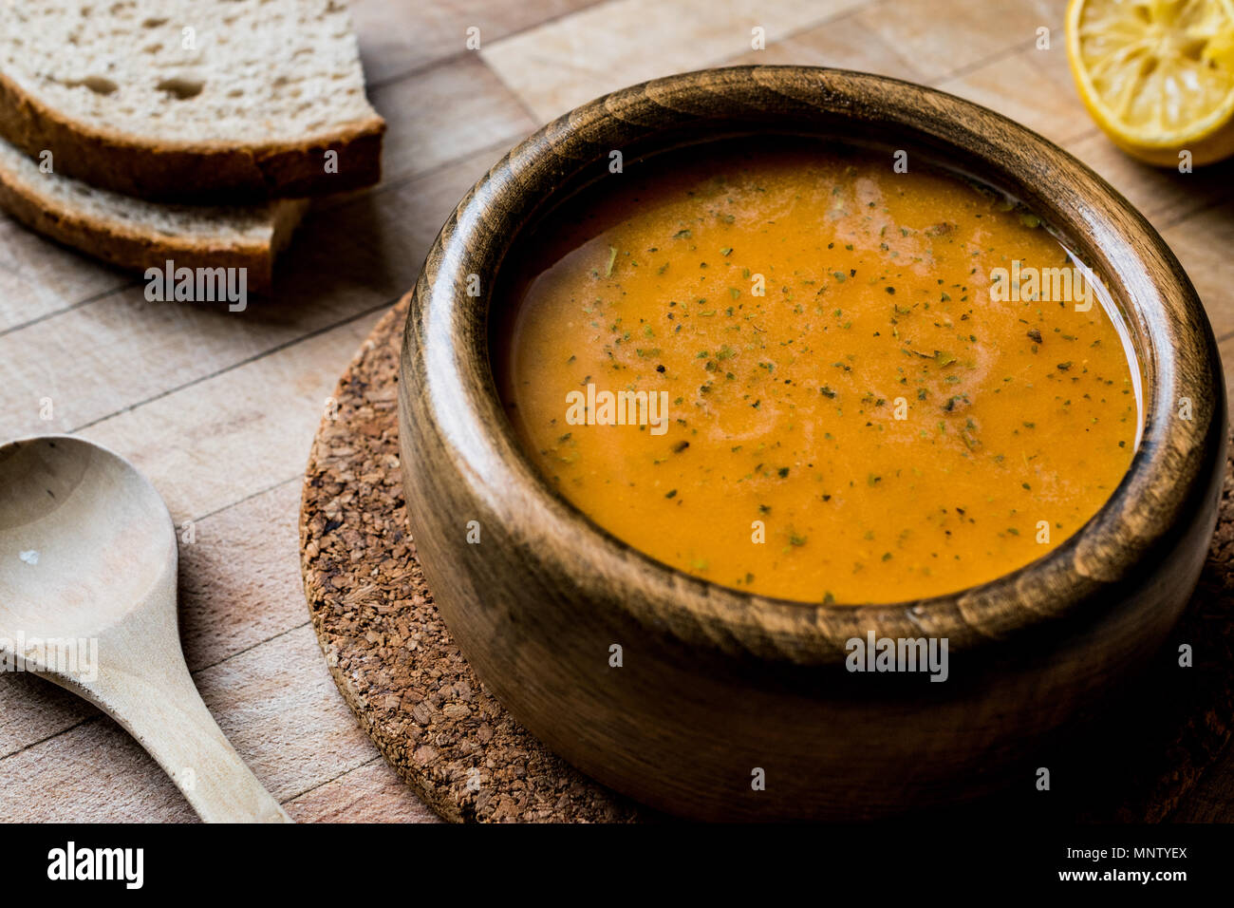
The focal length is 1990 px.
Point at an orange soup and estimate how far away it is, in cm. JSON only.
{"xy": [814, 374], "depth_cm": 38.4}
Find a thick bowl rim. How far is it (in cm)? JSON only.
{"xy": [827, 621], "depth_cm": 33.4}
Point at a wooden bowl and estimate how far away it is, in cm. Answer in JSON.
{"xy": [763, 648], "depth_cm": 33.3}
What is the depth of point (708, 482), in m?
0.367
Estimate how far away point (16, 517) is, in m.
0.418
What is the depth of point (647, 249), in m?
0.406
